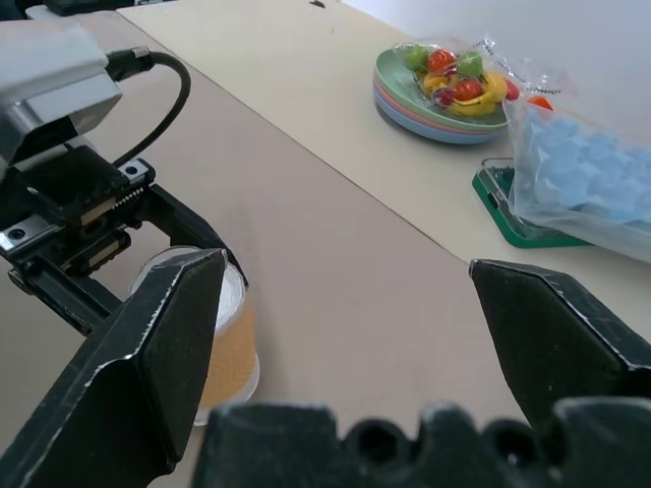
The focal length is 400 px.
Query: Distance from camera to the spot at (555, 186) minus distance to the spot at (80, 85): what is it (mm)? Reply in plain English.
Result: Just about 210 mm.
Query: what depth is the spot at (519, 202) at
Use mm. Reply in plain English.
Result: Its depth is about 347 mm.
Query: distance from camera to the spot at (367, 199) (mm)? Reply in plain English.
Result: Somewhere near 404 mm.
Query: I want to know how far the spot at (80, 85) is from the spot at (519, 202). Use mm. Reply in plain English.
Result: Somewhere around 331 mm.
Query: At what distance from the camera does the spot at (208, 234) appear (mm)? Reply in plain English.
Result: I'd say 203 mm.
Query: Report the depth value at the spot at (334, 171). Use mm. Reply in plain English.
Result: Roughly 426 mm.
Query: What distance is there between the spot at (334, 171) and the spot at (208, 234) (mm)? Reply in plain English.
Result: Roughly 245 mm.
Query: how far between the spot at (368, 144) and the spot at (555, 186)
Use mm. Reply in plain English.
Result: My estimate is 203 mm.
